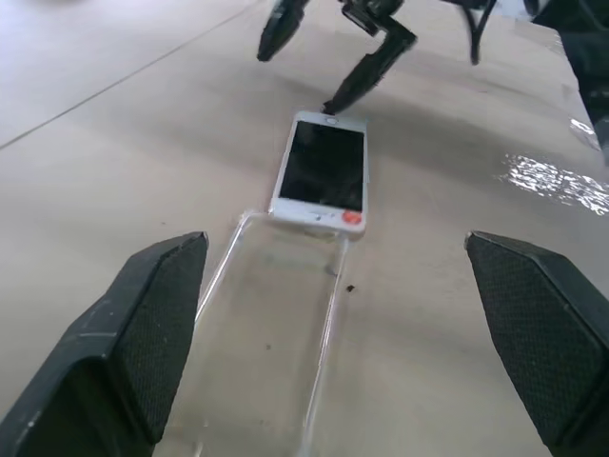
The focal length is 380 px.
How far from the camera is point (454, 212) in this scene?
0.769 ft

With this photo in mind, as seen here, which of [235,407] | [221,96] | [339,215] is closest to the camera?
[235,407]

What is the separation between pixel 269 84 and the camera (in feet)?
1.01

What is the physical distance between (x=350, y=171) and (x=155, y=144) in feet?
0.41

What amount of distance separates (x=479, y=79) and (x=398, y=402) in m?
0.35

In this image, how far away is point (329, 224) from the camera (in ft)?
0.70

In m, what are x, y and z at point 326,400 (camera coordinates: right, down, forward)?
(0.009, 0.067, 0.145)

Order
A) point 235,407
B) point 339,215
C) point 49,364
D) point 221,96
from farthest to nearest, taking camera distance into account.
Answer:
point 221,96 > point 339,215 > point 235,407 > point 49,364

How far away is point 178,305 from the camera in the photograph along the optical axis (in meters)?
0.08

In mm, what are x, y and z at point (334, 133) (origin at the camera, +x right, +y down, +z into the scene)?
(22, -69, 271)

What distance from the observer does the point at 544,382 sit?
6.9cm

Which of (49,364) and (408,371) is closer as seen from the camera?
(49,364)

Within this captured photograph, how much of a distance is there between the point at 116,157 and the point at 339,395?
18.2 cm

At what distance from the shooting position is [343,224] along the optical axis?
215 millimetres

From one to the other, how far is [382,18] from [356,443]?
0.832ft

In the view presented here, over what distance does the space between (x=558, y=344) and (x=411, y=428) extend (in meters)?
0.09

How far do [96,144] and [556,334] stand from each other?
247mm

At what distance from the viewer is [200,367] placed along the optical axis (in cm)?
14.8

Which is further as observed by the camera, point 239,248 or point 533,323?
point 239,248

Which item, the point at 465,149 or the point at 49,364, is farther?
the point at 465,149

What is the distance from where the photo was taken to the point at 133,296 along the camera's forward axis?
0.211ft

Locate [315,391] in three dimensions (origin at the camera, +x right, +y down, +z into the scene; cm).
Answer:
(0.4, 6.4, 14.7)

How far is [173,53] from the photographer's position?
322 mm
